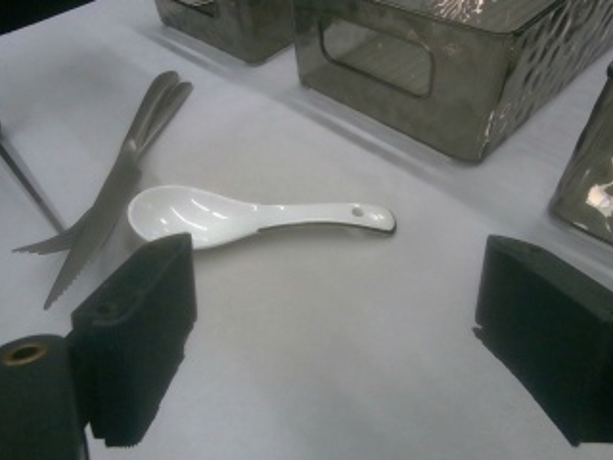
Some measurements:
The vector from the white ceramic spoon @ column 257, row 217 to the spot at pixel column 510, row 280 has a length of 16 cm.
The vector from the spot at pixel column 364, row 286 to the spot at pixel column 211, row 351 has a length of 8 cm.
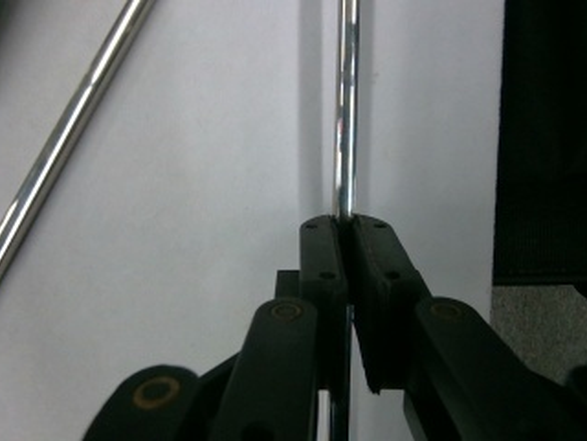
The vector from the metal chopstick @ column 345, row 118 to the spot at pixel column 292, row 342 has a length of 7 cm.
The vector from the spot at pixel column 527, row 22 to the spot at pixel column 232, row 269 has a length of 18 cm.
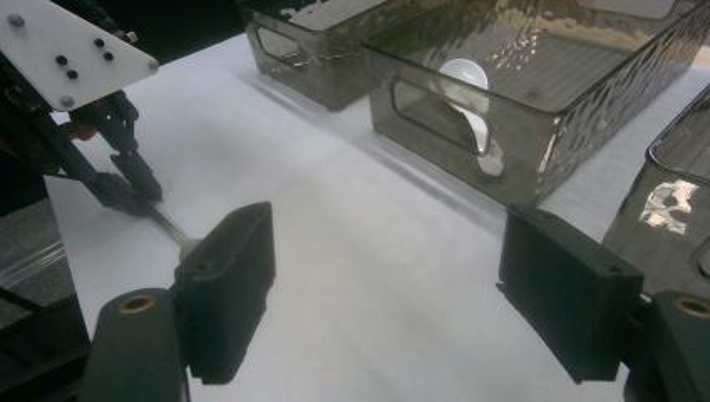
The vector from the spot at pixel column 340, row 247 to the handle @ column 169, row 226 has a length of 13 cm.
The vector from the spot at pixel column 679, row 109 to the spot at pixel column 446, row 51 has a length of 19 cm.
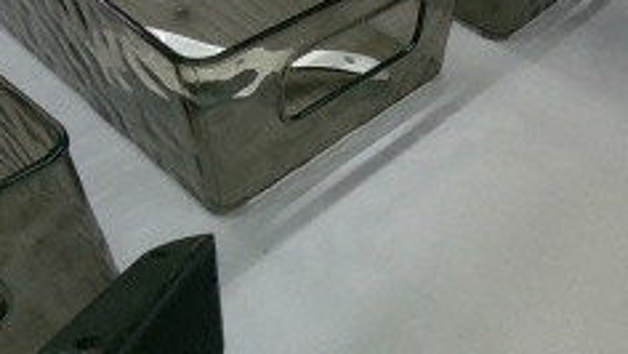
The vector from the spot at pixel column 349, row 238 to the spot at pixel column 264, row 299 has a length of 4 cm.
The vector from the spot at pixel column 137, row 177 to the spot at pixel column 568, row 70 has a length of 23 cm.
